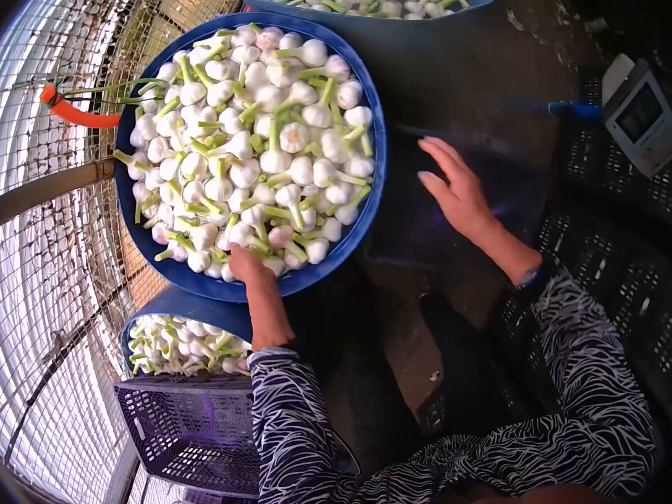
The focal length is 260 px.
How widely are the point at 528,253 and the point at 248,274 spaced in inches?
16.28

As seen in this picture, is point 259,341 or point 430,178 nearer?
point 430,178

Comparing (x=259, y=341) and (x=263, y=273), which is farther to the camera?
(x=263, y=273)

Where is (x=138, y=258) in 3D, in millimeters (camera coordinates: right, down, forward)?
(-550, 18, 564)

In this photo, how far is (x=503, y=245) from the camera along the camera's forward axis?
0.273 meters

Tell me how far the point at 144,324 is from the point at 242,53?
0.627m

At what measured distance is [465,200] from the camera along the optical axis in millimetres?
283

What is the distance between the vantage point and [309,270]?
540 mm

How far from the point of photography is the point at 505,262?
10.99 inches

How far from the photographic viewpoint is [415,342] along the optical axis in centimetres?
103.3

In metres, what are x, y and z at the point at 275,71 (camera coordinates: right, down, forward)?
(-0.108, -0.330, 0.376)

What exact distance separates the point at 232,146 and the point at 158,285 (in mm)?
577

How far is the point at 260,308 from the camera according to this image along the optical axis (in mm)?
369

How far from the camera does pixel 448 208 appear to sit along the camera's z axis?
29.4 centimetres

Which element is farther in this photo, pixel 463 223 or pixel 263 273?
pixel 263 273

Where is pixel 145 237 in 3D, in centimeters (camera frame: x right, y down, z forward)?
(-43.4, -3.2, 46.8)

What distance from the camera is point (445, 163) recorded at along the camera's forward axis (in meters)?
0.292

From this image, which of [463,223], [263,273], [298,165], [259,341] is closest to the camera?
[463,223]

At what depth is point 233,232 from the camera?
0.497 meters

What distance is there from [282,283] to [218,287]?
0.541 feet

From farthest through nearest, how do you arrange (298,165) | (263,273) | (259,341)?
(298,165) → (263,273) → (259,341)

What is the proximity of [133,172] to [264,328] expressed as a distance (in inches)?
17.68

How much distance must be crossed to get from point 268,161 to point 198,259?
0.866 ft
